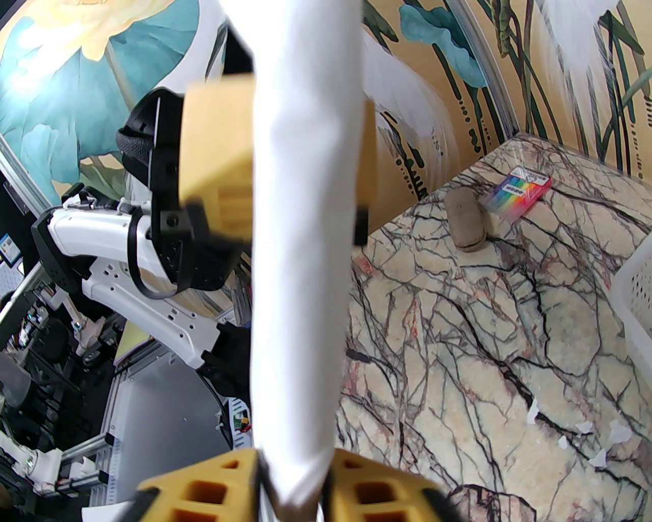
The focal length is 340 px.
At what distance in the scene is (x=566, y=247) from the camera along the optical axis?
37.2 cm

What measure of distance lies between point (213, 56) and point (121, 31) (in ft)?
0.66

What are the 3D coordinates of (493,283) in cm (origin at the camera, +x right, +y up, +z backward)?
(28.3, -2.8, -42.5)

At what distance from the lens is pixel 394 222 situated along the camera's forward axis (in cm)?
67.2

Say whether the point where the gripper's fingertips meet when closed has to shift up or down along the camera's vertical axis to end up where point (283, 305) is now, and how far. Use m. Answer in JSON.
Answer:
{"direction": "up", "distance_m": 0.042}

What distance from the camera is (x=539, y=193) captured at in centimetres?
46.0

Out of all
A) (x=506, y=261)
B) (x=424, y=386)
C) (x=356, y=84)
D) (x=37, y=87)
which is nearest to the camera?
(x=356, y=84)

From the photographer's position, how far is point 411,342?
1.464 ft

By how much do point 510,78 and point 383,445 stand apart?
2.539 ft

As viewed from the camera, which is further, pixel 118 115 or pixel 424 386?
pixel 118 115

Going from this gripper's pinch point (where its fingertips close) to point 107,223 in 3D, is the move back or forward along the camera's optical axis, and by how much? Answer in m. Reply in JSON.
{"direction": "forward", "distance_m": 0.191}

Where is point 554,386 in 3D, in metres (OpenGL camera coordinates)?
(0.288, -0.135, -0.269)

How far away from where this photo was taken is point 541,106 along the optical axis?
0.52m

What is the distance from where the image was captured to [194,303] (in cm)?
76.3

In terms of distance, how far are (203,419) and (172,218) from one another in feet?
1.70

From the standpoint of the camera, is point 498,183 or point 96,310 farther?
point 96,310

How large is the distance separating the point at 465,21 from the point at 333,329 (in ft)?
2.67

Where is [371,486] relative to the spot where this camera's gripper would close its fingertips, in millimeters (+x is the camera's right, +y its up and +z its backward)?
(16, -3, 24)

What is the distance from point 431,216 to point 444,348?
0.972ft

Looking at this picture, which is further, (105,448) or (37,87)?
(105,448)

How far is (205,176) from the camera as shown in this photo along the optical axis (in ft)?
0.26

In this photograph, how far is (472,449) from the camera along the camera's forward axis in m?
0.28

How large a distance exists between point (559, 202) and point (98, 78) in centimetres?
86.9

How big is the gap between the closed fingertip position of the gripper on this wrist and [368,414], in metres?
0.35

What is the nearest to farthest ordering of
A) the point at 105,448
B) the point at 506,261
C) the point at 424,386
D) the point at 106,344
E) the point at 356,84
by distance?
the point at 356,84
the point at 424,386
the point at 506,261
the point at 105,448
the point at 106,344

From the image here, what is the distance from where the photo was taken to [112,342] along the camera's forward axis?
1.16 metres

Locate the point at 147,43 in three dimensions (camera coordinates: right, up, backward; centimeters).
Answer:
(-27.6, 41.5, -49.3)
